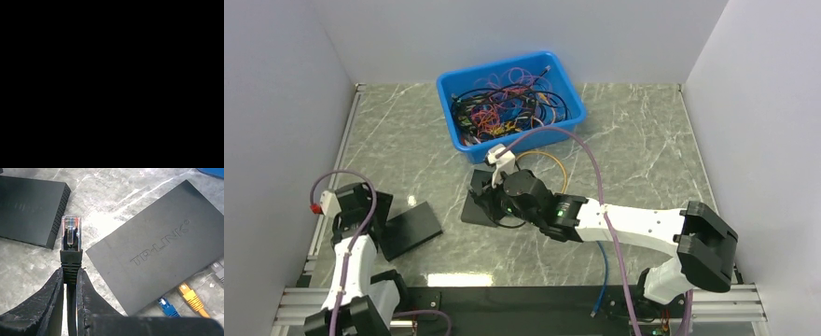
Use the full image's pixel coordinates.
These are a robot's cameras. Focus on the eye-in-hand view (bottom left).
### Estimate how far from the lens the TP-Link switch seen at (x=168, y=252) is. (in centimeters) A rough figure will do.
27 cm

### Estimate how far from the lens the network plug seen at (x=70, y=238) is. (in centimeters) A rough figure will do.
14 cm

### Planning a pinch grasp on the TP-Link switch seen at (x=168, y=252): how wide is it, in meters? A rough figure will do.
0.10 m

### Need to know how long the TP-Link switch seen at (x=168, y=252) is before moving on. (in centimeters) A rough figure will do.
16 cm

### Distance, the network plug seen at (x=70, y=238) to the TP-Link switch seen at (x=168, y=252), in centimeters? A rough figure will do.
17 cm

